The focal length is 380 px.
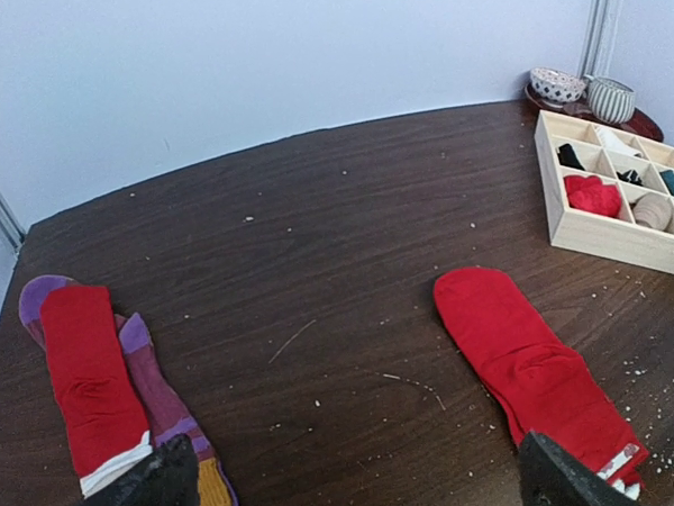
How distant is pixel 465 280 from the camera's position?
1.060 ft

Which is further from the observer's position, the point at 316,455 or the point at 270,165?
the point at 270,165

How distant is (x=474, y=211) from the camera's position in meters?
0.410

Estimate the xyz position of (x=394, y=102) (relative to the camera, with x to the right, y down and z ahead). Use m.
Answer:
(0.096, -0.255, 0.603)

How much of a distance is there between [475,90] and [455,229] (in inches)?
15.68

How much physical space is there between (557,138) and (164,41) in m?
0.550

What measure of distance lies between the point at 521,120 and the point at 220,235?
1.734 ft

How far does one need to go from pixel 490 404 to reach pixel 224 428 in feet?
0.663

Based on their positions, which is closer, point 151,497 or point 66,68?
point 151,497

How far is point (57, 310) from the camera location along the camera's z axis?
0.305 meters

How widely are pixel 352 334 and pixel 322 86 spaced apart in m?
0.403

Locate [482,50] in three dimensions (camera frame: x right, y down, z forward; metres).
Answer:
(0.259, -0.371, 0.585)

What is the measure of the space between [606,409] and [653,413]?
59 mm

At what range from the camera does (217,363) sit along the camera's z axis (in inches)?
11.69

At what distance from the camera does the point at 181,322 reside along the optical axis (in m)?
0.331

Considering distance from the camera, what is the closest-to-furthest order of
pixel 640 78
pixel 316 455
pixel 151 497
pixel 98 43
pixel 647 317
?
pixel 151 497, pixel 316 455, pixel 647 317, pixel 98 43, pixel 640 78

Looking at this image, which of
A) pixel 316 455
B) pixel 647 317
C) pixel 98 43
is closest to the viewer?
pixel 316 455

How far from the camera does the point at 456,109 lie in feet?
2.011

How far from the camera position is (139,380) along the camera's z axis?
277 mm

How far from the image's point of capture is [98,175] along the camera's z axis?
19.50 inches

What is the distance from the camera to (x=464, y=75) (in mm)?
610

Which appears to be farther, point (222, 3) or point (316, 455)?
point (222, 3)

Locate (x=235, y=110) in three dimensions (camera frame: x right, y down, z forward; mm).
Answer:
(-152, -211, 523)
